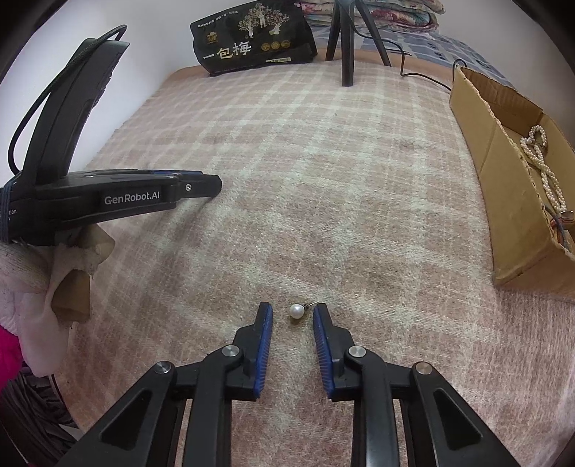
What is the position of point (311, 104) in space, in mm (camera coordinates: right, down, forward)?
(28, -149, 228)

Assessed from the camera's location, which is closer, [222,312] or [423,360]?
[423,360]

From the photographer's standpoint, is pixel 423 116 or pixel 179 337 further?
pixel 423 116

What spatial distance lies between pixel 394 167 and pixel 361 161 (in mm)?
28

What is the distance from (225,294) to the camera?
0.14m

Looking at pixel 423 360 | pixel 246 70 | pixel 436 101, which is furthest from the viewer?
pixel 246 70

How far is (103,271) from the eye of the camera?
0.562ft

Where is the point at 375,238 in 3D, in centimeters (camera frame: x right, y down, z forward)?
(5.5, 0.3, 13.4)

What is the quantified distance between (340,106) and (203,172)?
0.536 feet

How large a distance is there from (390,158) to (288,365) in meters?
0.17

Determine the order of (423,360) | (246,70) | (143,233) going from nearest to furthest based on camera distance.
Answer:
1. (423,360)
2. (143,233)
3. (246,70)

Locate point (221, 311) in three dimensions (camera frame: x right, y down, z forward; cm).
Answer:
(-4.1, 4.8, 13.0)

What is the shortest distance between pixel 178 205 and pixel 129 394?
17.0cm

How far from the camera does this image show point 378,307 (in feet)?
0.37

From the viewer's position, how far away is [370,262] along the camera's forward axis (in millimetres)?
128

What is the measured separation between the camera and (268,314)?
3.99 inches

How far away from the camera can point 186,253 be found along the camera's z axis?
6.22 inches

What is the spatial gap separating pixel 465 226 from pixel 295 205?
0.13 metres

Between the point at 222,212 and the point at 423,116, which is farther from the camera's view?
the point at 423,116

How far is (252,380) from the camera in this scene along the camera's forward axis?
0.06m

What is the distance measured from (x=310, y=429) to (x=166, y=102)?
535 millimetres

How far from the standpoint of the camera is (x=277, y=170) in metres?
0.18

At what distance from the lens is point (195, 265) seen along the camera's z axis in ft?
0.49
